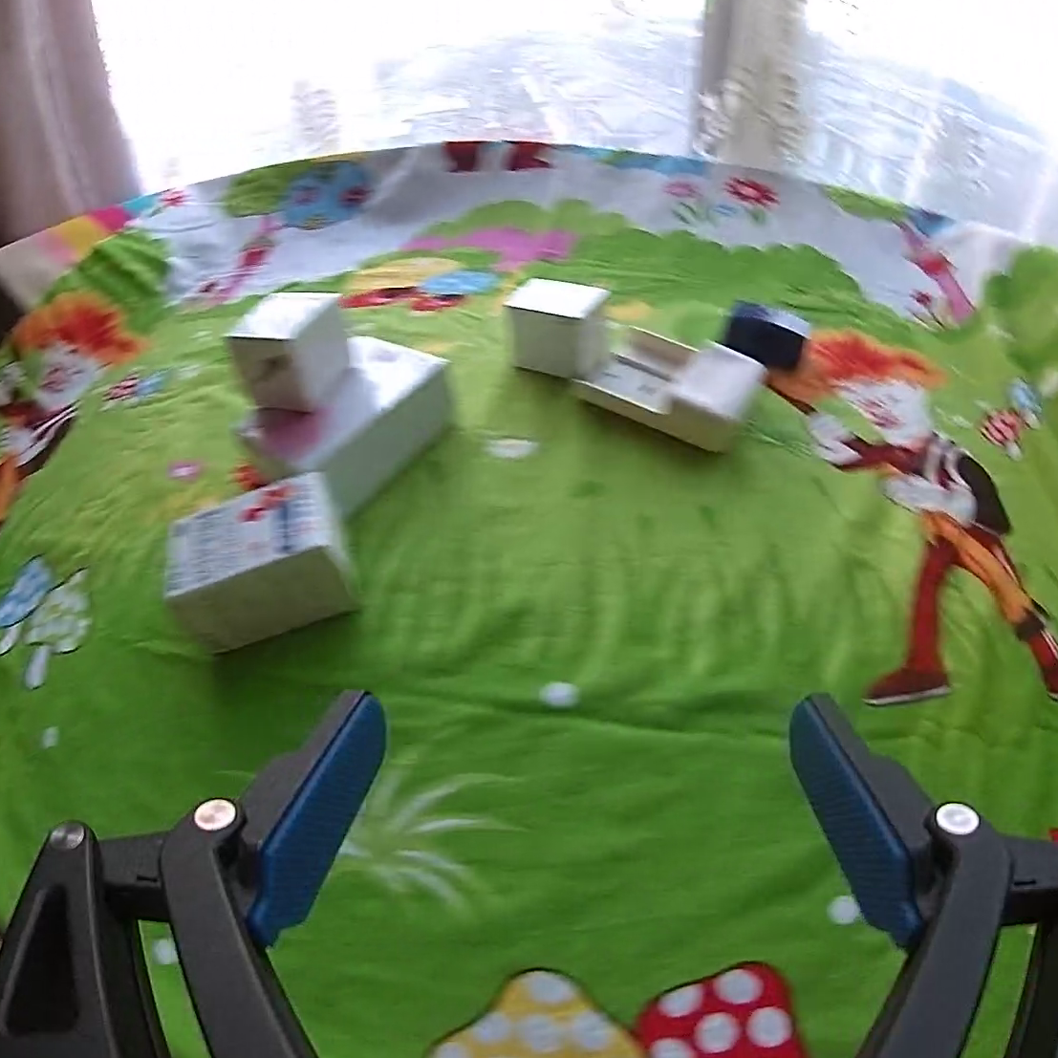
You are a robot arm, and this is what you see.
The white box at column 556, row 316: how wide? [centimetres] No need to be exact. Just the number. 5
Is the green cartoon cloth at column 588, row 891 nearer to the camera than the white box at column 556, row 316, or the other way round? green cartoon cloth
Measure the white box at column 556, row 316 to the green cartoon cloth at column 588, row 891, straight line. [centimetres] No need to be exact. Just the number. 25
